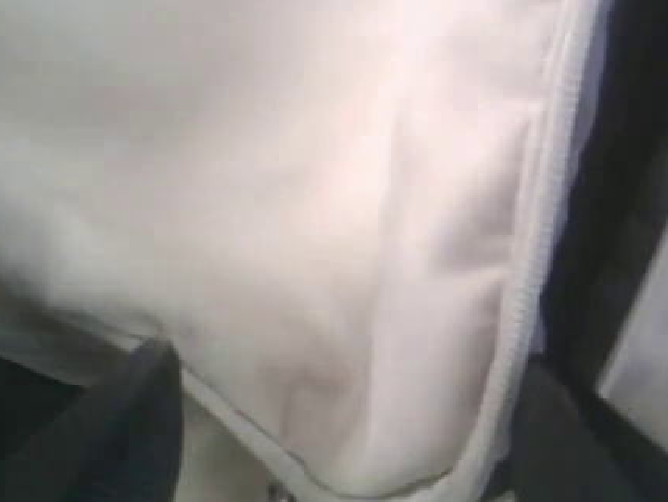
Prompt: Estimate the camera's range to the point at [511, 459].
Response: 12.1 centimetres

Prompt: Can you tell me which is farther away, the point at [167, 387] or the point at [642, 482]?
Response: the point at [167, 387]

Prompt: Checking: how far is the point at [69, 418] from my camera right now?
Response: 9.3 centimetres

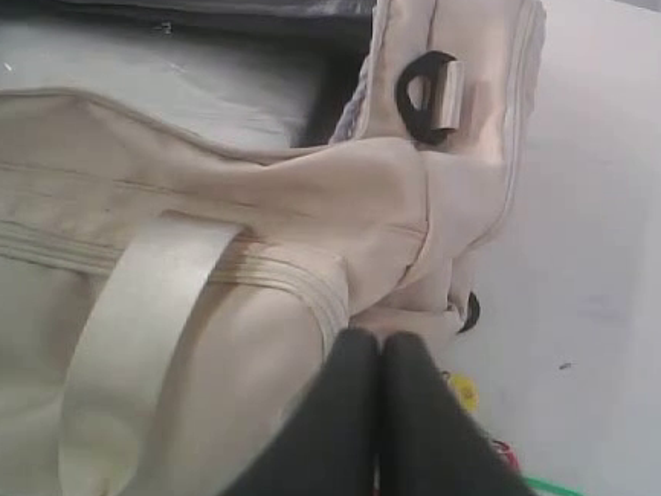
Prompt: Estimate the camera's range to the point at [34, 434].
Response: 29.1 centimetres

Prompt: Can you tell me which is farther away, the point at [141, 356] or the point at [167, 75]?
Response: the point at [167, 75]

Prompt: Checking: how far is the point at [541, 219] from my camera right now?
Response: 49.1 centimetres

